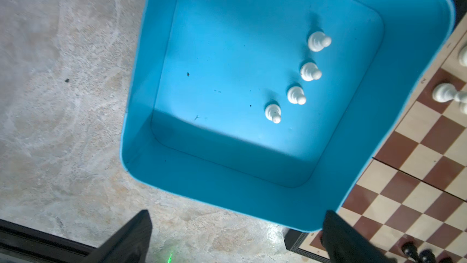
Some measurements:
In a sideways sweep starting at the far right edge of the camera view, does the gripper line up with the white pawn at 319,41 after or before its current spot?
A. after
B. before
B. before

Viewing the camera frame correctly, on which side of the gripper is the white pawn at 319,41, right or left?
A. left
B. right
B. right

